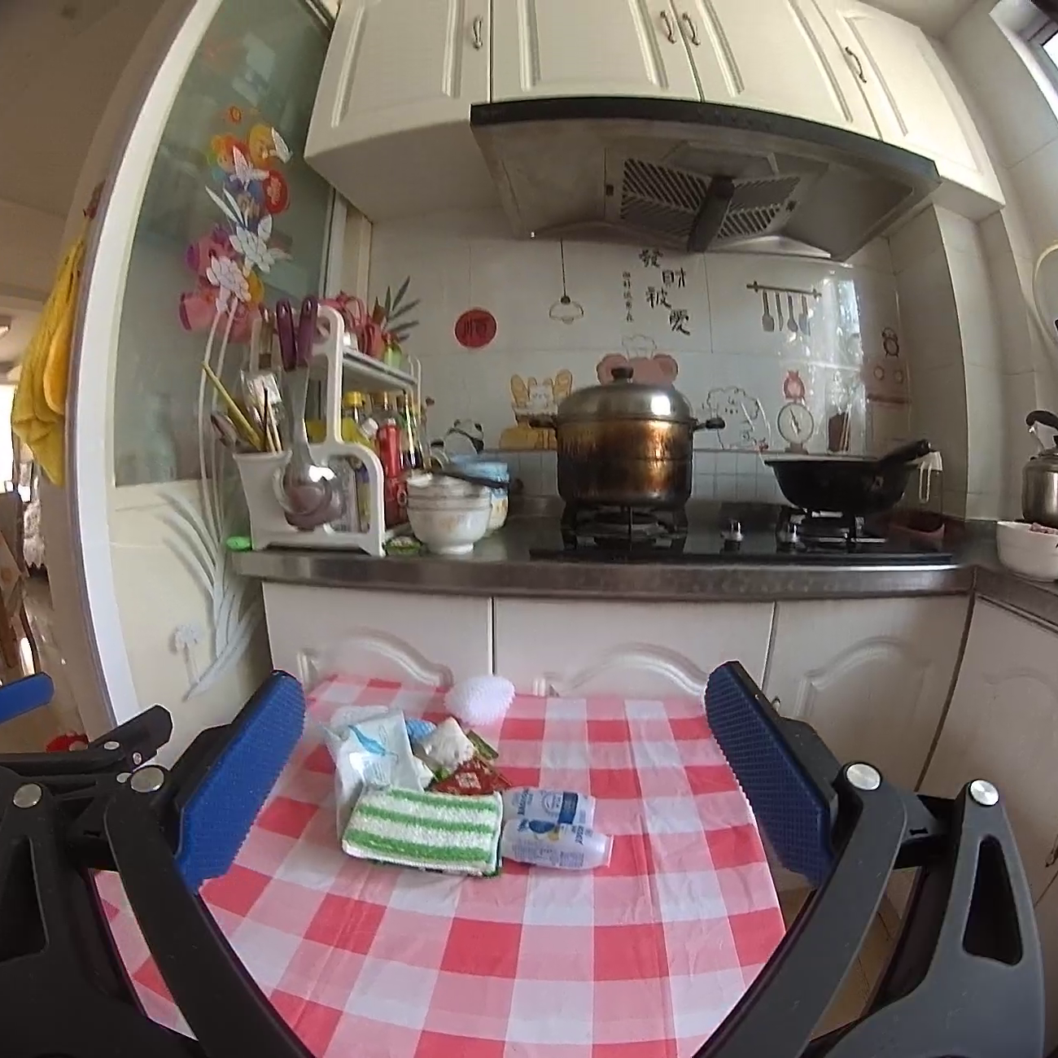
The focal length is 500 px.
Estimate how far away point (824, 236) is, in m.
0.878
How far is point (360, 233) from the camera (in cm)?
112.0
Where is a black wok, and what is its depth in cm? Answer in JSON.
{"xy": [852, 487], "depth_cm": 69.9}
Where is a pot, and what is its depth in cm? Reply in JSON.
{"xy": [622, 431], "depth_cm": 78.5}
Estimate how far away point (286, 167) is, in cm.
78.5
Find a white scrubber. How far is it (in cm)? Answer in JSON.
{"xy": [481, 699], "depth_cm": 61.2}
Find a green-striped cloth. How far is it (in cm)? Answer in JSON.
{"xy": [436, 832], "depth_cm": 36.0}
